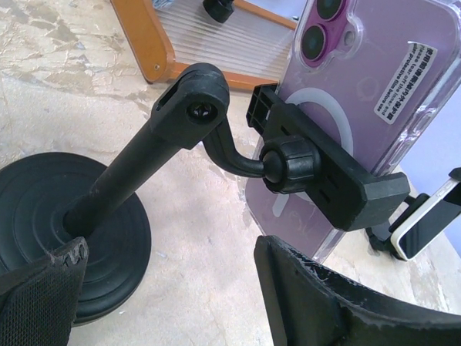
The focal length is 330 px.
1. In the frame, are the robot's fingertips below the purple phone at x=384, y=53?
Yes.
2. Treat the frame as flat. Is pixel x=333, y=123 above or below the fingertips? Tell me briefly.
In the frame, pixel x=333, y=123 is above the fingertips.
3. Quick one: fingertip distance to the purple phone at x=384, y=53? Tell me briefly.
Measured at the fingertips, my distance to the purple phone at x=384, y=53 is 11 centimetres.
